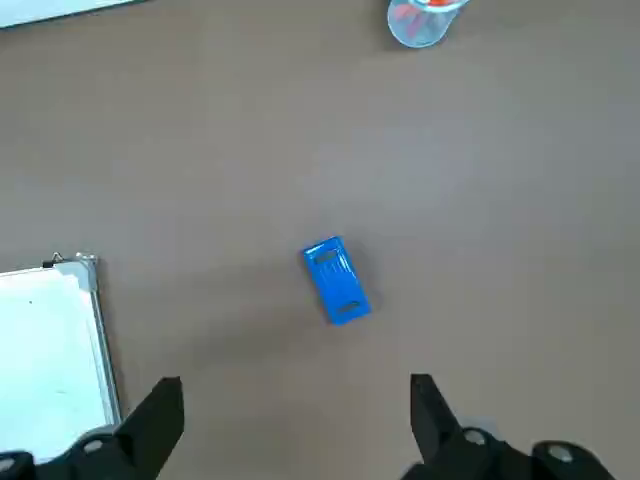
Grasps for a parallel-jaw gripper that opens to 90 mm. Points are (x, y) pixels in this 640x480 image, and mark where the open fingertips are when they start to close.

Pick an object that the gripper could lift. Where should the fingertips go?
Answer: [[312, 288], [362, 268]]

